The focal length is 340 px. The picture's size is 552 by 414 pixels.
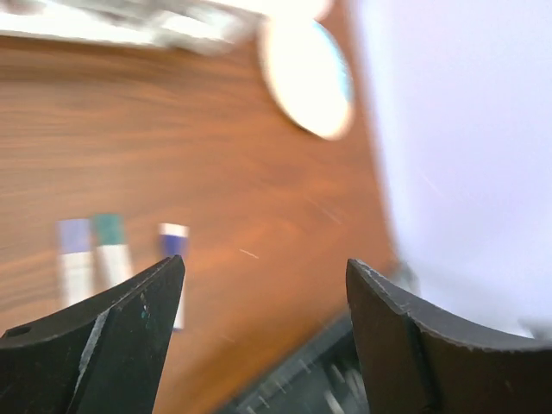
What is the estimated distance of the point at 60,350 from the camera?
65mm

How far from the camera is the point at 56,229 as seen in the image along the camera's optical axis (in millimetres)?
298

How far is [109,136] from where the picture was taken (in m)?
0.338

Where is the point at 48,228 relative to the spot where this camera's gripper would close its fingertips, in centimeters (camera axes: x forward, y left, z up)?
(14.5, 19.7, 0.7)

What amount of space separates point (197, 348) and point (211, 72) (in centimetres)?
34.7

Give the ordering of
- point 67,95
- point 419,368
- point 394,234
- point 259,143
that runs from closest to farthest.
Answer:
point 419,368 < point 67,95 < point 259,143 < point 394,234

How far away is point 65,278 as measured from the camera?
0.298 m

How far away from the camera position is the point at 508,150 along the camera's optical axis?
2.147 feet

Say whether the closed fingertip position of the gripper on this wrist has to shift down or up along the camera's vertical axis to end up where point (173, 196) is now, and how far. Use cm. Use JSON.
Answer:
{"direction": "up", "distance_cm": 4.0}

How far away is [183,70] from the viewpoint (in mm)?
408

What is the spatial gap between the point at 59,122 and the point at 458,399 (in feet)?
1.183

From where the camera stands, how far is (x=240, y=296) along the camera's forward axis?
17.46 inches

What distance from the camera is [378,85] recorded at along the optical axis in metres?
0.809

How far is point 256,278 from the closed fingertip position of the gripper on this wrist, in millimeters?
328

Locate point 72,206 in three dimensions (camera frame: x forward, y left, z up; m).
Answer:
(0.309, 0.193, 0.003)

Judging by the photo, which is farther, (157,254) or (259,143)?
(259,143)

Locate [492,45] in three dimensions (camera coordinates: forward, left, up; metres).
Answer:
(0.643, -0.407, 0.318)

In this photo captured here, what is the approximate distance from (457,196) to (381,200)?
16.2 cm

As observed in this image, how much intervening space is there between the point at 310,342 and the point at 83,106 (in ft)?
1.480

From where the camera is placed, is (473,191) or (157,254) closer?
(157,254)

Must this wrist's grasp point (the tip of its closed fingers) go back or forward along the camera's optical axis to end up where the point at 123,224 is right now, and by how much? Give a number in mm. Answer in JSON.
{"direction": "forward", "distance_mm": 193}

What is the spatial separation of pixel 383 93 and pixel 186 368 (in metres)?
0.718

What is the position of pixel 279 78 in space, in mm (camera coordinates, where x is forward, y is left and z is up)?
(524, 4, 204)

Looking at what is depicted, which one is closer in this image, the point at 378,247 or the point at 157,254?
the point at 157,254

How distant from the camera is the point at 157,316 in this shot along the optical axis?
0.381 ft

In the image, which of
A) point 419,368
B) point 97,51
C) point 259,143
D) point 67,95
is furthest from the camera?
point 259,143

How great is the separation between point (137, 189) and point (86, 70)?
0.125 meters
